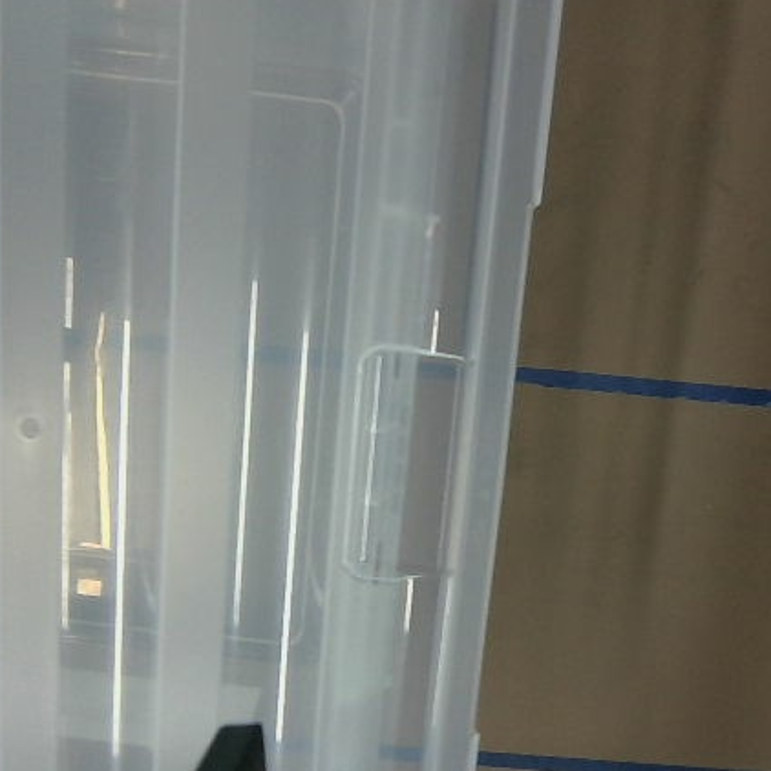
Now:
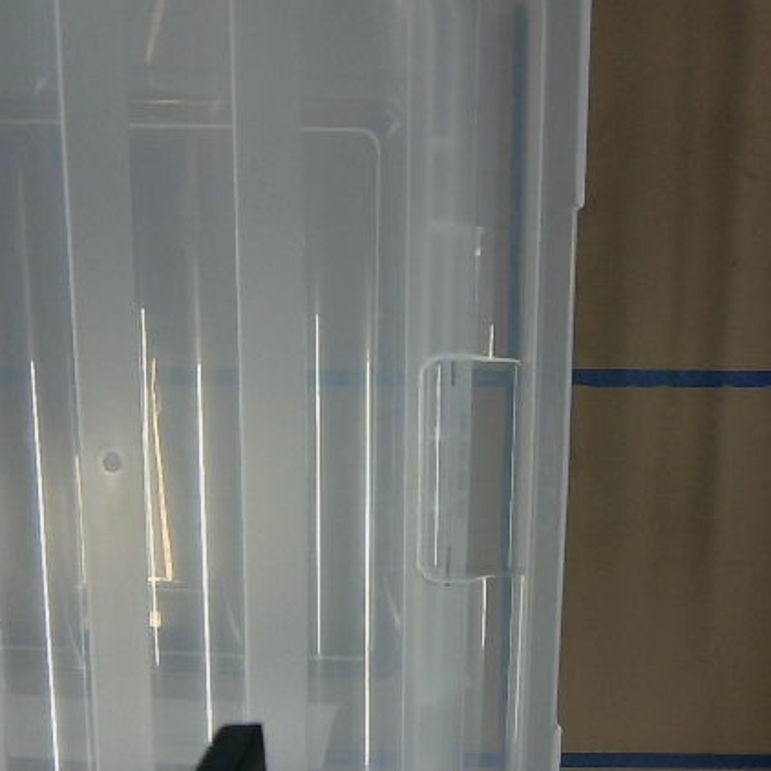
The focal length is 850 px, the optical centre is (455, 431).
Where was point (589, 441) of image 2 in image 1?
[533, 441]
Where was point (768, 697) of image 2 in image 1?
[692, 712]
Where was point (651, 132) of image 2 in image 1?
[622, 131]
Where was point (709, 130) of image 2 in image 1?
[682, 134]
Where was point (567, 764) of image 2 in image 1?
[482, 765]
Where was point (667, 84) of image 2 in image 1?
[643, 83]
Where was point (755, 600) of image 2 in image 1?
[688, 614]
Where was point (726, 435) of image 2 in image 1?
[672, 447]
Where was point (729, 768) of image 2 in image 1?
out of view
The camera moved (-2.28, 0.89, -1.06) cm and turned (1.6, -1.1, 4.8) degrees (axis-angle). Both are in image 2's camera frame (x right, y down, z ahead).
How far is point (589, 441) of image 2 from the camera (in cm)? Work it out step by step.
Same point in image 1: (533, 441)
Lens distortion: small
Without the rotation = (533, 441) rotated by (-1.6, 1.1, -4.8) degrees = (551, 458)
Parallax in x = 551 − 589 = -38 px
Pixels from centre = 551 − 455 = 96 px
Depth = (focal length × move right − pixels from centre × move ahead) / parallax = (850 × (-2.28) − 96 × (-1.06)) / (-38) = (-1938 − (-101.76)) / (-38) = -1836.24 / (-38) = 48.3 cm
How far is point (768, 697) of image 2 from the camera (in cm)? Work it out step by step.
Same point in image 1: (692, 712)
Lens distortion: small
Without the rotation = (692, 712) rotated by (-1.6, 1.1, -4.8) degrees = (736, 718)
Parallax in x = 736 − 768 = -32 px
Pixels from centre = 736 − 455 = 281 px
Depth = (focal length × move right − pixels from centre × move ahead) / parallax = (850 × (-2.28) − 281 × (-1.06)) / (-32) = (-1938 − (-297.86)) / (-32) = -1640.14 / (-32) = 51.3 cm
